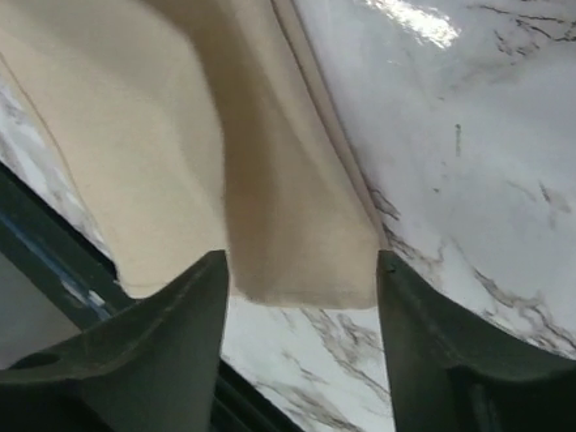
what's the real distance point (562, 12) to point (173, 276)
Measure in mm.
295
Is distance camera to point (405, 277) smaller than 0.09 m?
No.
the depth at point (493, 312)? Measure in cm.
22.1
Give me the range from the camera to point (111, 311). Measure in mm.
472
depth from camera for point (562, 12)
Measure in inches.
5.9
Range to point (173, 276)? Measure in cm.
37.1
